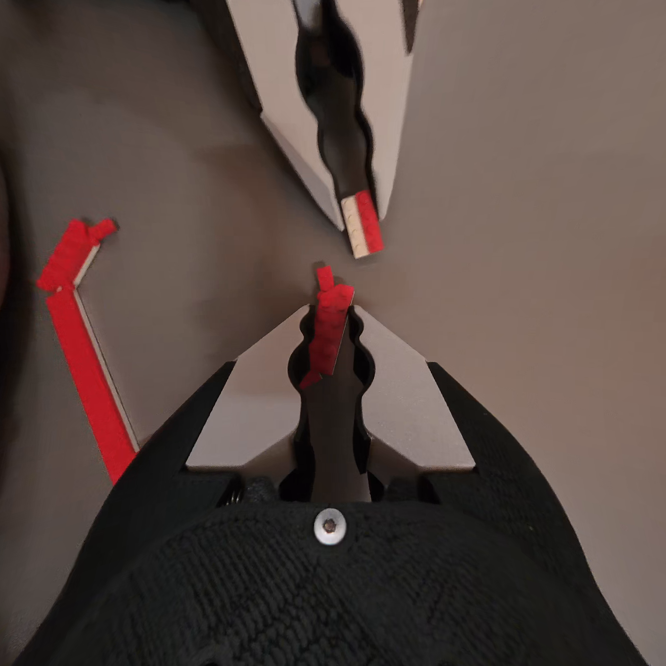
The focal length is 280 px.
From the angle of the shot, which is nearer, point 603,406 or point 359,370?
point 359,370

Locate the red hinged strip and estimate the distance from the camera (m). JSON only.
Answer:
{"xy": [330, 324], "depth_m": 0.149}

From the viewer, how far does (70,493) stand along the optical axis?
161 mm

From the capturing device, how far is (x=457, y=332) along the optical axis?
0.513 ft

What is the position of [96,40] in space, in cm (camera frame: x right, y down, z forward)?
(-17.7, -22.0, 21.0)

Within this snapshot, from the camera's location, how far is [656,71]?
6.59 inches

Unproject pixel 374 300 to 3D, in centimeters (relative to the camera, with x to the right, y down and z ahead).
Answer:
(2.4, -1.9, 16.3)

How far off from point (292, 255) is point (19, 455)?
20.3 cm

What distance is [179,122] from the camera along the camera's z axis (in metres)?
0.19

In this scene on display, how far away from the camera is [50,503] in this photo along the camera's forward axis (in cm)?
16.1

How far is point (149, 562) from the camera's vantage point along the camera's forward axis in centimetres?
4.6

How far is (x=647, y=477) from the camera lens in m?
0.14

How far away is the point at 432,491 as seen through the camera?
0.199 feet

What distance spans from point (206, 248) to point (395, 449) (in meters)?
0.17

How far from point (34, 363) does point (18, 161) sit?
0.15 metres

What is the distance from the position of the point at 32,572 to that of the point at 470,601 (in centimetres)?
23.9

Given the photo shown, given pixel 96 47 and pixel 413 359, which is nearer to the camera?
pixel 413 359

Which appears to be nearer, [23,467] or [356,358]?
[356,358]
